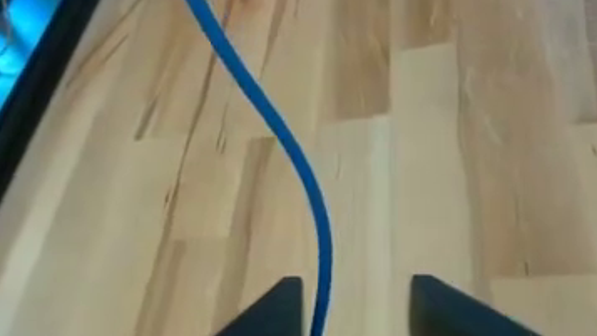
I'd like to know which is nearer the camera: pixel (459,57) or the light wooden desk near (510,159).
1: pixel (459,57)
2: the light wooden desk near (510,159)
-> 2: the light wooden desk near (510,159)
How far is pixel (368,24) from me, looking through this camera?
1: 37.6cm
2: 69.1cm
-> 1: 37.6cm
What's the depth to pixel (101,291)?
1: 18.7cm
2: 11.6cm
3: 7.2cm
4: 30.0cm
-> 4: 30.0cm
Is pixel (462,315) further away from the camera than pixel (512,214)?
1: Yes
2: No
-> 2: No
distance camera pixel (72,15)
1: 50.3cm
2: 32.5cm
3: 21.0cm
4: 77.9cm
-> 1: 50.3cm
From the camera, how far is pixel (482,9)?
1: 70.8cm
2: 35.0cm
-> 2: 35.0cm
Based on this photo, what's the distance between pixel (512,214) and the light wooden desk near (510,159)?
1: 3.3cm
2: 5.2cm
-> 1: 3.3cm
